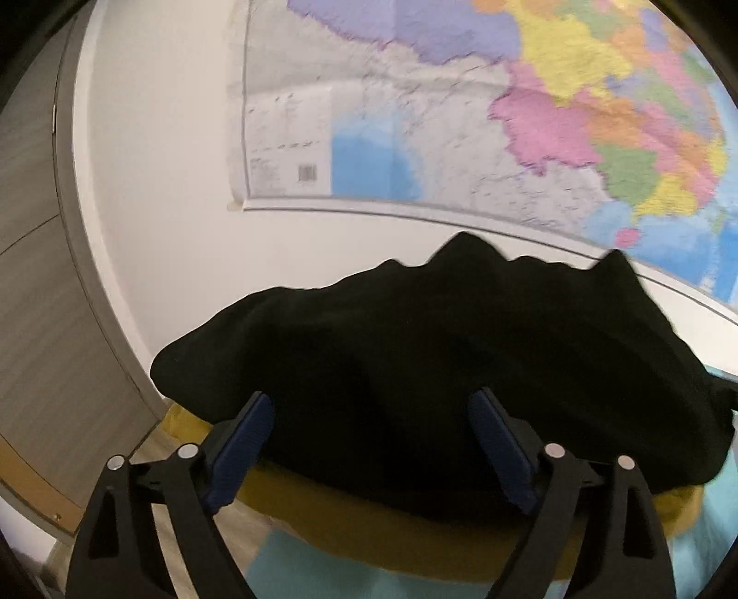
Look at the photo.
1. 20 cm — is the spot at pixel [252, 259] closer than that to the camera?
no
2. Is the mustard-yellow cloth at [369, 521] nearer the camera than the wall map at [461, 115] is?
yes
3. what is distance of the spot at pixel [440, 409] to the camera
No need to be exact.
12 cm
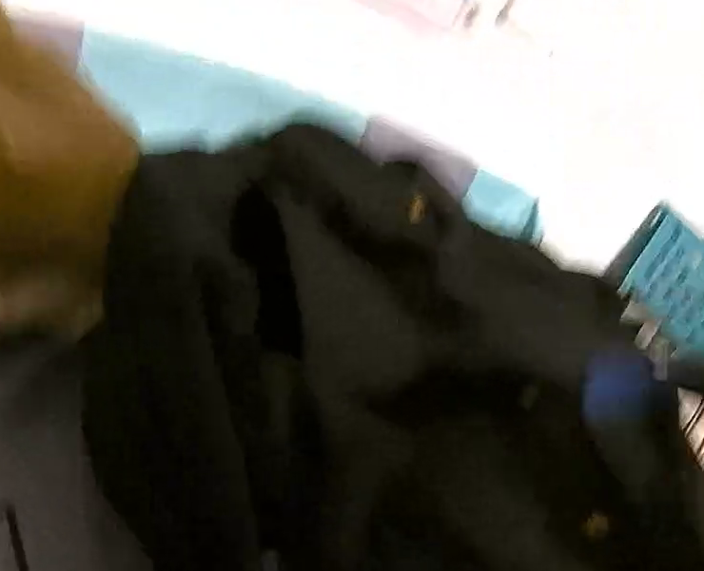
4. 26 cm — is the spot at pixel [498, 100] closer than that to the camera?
no
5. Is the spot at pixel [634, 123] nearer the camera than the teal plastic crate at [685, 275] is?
yes
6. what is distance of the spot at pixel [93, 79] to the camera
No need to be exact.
36 cm
